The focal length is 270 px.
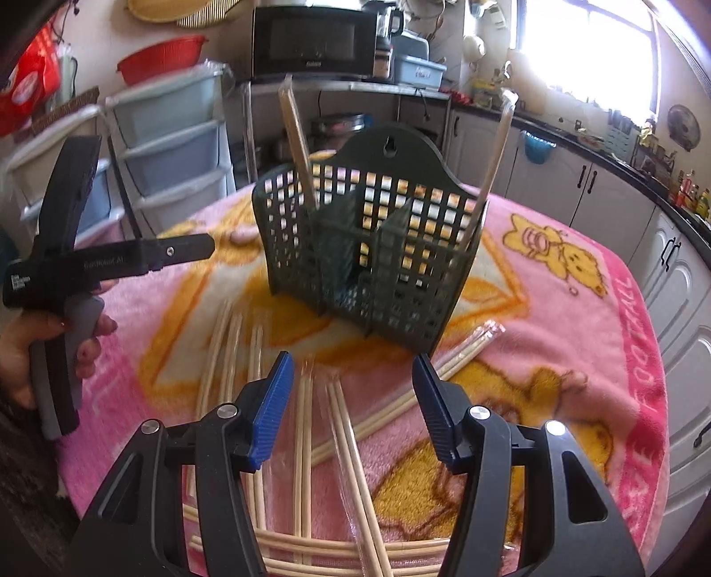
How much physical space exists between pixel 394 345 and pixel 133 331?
10.82 inches

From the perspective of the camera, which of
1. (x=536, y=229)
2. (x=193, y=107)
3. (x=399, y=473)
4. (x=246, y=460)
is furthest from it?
(x=193, y=107)

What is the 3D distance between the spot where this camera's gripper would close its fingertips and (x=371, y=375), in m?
0.084

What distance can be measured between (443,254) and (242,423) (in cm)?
13.6

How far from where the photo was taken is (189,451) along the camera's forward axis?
0.199 feet

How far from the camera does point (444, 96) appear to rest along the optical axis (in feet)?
3.687

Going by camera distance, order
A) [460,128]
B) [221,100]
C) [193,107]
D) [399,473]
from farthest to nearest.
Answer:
[460,128] → [221,100] → [193,107] → [399,473]

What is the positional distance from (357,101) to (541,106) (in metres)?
1.240

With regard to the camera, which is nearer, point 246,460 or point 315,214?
point 246,460

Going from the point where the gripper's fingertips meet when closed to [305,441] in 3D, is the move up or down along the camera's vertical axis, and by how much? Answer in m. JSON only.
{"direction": "down", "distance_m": 0.066}

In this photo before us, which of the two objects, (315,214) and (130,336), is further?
(130,336)

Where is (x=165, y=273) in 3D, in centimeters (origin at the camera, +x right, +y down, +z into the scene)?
(-24.6, -2.4, 29.5)

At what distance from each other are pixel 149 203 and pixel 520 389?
89.1 centimetres

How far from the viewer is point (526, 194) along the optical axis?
1168 millimetres

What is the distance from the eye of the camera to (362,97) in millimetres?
1235

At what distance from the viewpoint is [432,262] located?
0.163 m

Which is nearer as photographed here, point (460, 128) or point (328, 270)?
point (328, 270)

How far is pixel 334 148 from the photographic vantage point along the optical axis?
0.943 m

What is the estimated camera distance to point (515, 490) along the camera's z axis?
5.12 inches

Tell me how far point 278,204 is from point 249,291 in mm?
113

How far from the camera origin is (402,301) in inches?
7.71

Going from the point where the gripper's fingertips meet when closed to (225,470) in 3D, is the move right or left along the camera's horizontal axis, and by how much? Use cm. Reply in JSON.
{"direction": "left", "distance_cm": 3.3}

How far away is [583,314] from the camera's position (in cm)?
25.6

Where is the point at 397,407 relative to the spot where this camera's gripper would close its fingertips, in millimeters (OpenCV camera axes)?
(32, 48, 56)

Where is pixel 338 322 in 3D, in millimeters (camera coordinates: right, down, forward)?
(-13, 28, 246)

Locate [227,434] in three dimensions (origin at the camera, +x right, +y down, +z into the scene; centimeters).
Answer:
(-3.7, 4.2, 6.6)

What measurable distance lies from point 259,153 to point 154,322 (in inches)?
35.97
